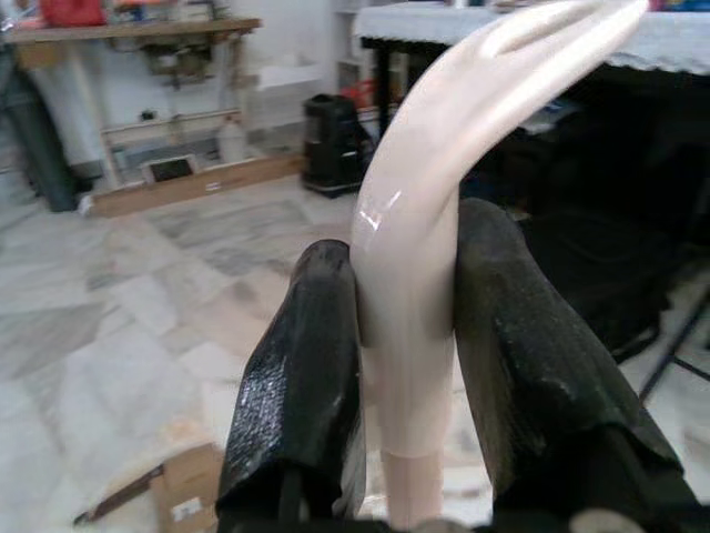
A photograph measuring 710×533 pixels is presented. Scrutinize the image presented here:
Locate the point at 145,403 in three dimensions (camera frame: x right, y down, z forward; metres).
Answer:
(-0.492, 0.331, 1.039)

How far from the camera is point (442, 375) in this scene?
0.098m

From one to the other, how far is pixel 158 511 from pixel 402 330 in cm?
94.5

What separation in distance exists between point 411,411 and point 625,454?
42 millimetres

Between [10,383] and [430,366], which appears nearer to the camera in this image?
[430,366]

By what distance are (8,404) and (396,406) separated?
4.229 ft

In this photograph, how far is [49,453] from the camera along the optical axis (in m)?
0.938

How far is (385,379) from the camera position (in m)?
0.093

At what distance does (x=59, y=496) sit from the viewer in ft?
2.845

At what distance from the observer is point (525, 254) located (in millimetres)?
77

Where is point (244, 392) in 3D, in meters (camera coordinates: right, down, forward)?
(-0.019, 0.023, 0.077)

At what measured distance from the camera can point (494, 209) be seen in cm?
9.6

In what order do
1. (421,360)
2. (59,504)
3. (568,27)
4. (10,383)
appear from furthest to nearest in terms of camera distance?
1. (10,383)
2. (59,504)
3. (421,360)
4. (568,27)

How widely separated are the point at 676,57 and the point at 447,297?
4.325 feet

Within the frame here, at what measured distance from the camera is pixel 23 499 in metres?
0.867

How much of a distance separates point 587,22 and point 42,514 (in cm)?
112.2

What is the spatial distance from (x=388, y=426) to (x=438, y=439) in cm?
2.2

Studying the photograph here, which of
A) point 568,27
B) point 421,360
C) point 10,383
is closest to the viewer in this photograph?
point 568,27

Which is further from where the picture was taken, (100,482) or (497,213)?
(100,482)

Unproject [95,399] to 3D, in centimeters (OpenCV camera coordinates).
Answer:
(-61.6, 32.5, 105.0)

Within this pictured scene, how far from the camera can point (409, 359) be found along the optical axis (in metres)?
0.089

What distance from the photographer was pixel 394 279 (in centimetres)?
7.6
